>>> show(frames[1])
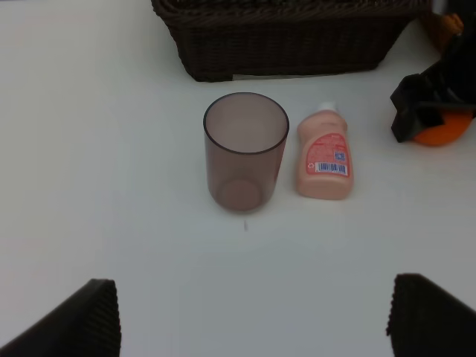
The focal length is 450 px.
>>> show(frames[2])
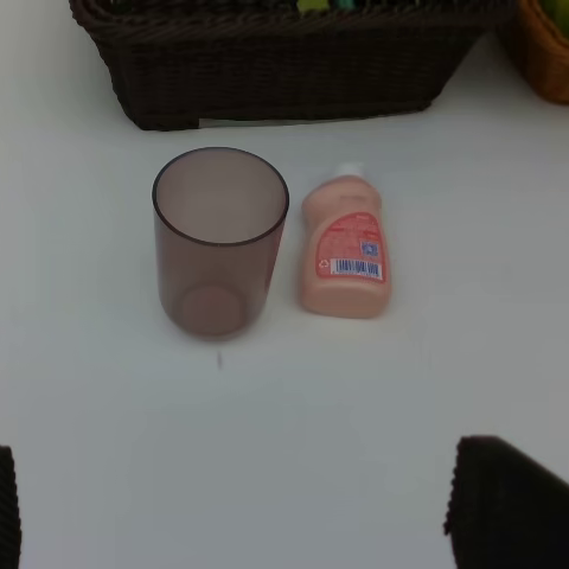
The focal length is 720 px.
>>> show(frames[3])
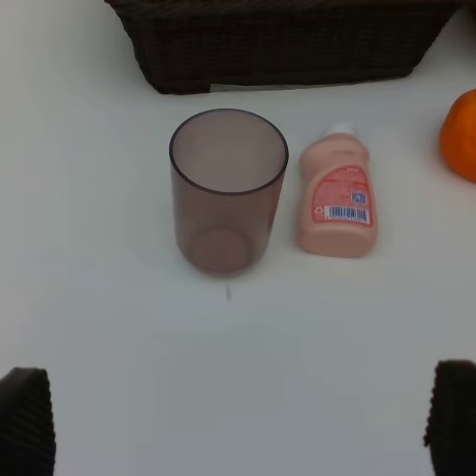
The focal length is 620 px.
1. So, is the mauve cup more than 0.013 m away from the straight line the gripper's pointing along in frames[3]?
Yes
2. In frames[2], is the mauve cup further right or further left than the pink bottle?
Left
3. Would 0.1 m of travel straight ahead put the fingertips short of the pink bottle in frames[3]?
Yes
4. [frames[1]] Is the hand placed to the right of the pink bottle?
No
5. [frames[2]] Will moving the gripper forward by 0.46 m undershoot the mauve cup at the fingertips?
No
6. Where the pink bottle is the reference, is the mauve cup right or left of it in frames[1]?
Left
